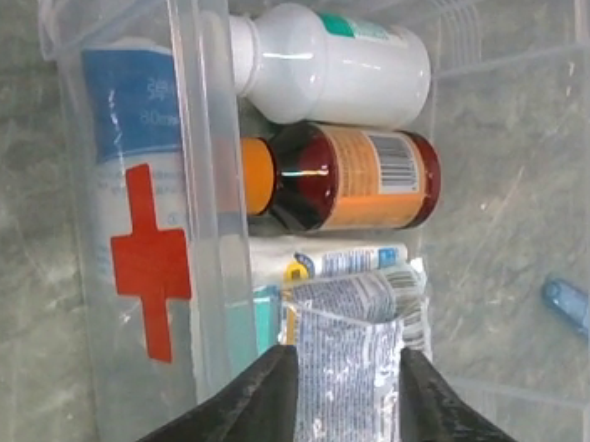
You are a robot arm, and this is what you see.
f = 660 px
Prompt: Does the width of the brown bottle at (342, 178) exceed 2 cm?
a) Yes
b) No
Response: a

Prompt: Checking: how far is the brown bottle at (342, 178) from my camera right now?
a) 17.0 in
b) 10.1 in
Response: b

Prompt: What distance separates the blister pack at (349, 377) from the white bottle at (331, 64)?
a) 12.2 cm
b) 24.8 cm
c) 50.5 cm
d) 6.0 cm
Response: a

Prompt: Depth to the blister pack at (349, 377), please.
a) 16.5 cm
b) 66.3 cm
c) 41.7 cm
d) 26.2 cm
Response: d

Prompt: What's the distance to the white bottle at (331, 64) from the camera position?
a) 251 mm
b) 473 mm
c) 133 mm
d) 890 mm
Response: a

